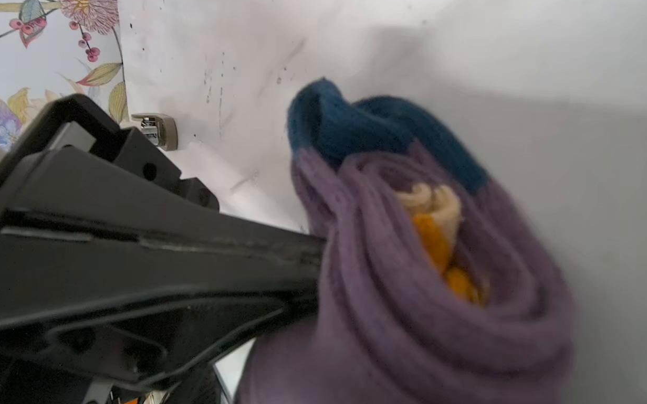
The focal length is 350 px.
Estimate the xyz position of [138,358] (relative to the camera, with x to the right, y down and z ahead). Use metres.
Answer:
(-0.054, 0.043, 0.105)

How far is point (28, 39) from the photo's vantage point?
0.47m

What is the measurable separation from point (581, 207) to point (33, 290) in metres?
0.11

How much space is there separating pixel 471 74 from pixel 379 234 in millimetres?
41

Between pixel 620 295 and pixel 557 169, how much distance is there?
0.90 inches

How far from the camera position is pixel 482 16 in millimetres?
71

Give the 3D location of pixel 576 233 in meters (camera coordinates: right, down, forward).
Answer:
(0.047, 0.005, 0.066)

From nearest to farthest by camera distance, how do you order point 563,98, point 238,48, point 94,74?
point 563,98, point 238,48, point 94,74

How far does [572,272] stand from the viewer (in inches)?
2.69

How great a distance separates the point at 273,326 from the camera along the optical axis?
3.53 inches

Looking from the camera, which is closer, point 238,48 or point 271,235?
point 271,235

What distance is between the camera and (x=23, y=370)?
0.09m

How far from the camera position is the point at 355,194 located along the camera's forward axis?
0.232 ft

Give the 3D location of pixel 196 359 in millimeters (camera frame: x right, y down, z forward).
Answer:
(-37, 42, 104)

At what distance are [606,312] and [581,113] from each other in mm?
34

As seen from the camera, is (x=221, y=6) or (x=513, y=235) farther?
(x=221, y=6)

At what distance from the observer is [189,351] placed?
105 mm

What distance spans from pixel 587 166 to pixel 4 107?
653 millimetres

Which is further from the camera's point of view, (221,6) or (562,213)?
(221,6)

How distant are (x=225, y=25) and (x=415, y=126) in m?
0.14

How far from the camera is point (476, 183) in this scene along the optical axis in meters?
0.08

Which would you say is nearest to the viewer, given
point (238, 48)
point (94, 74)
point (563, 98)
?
point (563, 98)

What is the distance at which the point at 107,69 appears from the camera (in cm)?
52.8
